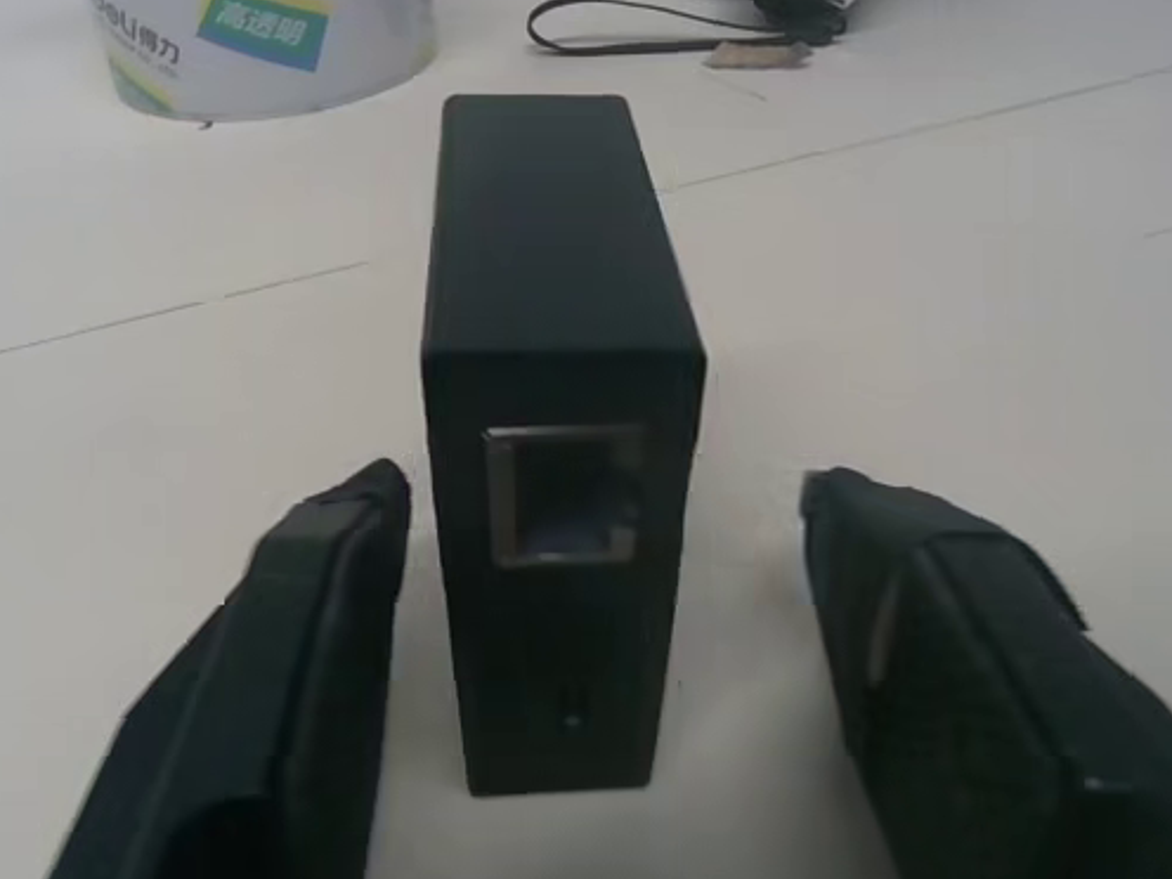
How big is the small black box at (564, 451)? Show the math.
Actual size ≈ 7.7 cm
Opposite edges: (564, 98), (564, 788)
Size in the image = 788 - 98 = 690 px
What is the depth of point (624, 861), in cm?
8.7
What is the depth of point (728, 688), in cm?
9.8
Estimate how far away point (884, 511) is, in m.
0.089
